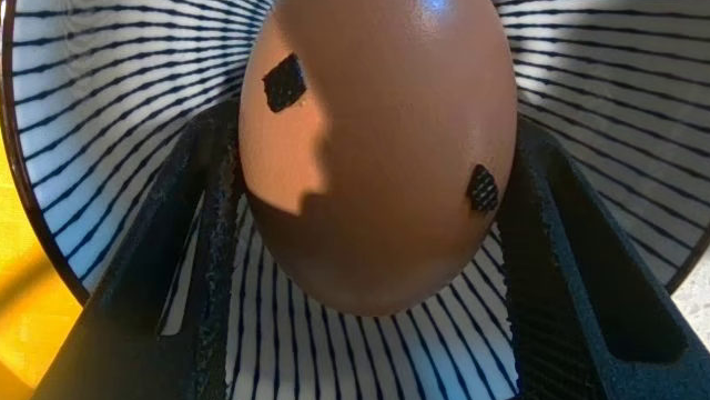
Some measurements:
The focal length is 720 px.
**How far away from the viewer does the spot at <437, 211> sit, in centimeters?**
9.6

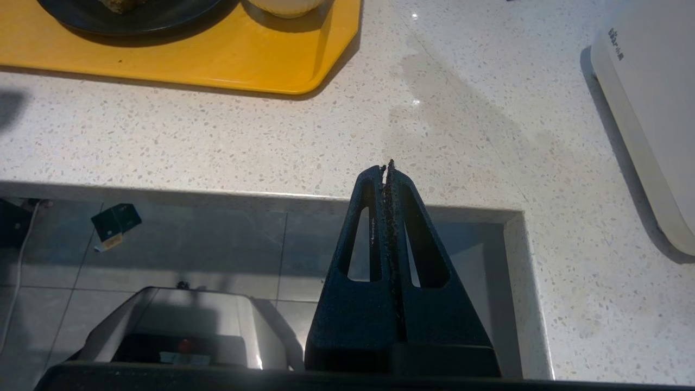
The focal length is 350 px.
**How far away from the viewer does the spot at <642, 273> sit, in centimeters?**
27.4

